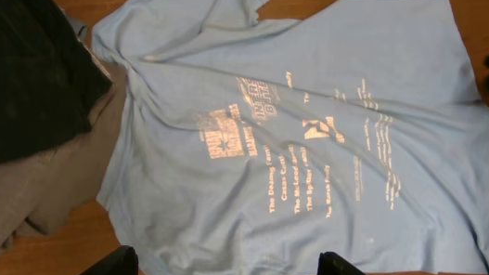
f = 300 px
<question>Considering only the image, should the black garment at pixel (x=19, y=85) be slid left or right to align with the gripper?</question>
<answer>right</answer>
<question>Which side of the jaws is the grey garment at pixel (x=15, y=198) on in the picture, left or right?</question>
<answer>left</answer>
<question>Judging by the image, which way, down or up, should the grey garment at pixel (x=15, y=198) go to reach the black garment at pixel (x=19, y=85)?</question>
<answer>up</answer>
